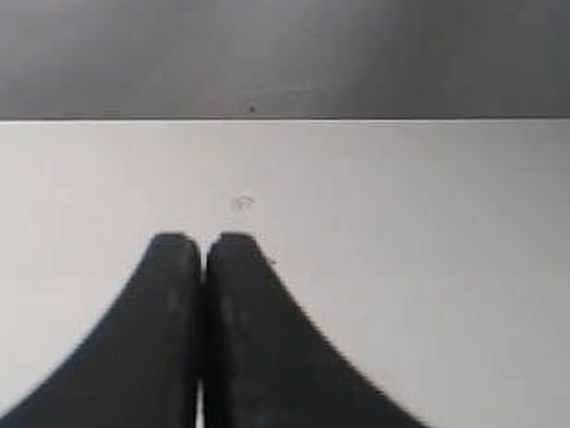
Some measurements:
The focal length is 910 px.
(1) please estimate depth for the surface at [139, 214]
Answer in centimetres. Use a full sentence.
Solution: Looking through the camera, the surface at [139, 214] is about 59.0 centimetres away.
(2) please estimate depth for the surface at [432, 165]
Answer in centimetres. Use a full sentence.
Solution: Looking through the camera, the surface at [432, 165] is about 68.5 centimetres away.
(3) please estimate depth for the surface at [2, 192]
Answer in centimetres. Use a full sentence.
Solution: Looking through the camera, the surface at [2, 192] is about 60.4 centimetres away.
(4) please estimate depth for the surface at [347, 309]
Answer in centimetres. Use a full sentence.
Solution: Looking through the camera, the surface at [347, 309] is about 51.3 centimetres away.
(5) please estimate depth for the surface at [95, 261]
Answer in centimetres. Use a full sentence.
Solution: Looking through the camera, the surface at [95, 261] is about 53.8 centimetres away.
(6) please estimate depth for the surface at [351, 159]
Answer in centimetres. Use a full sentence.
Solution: Looking through the camera, the surface at [351, 159] is about 68.3 centimetres away.
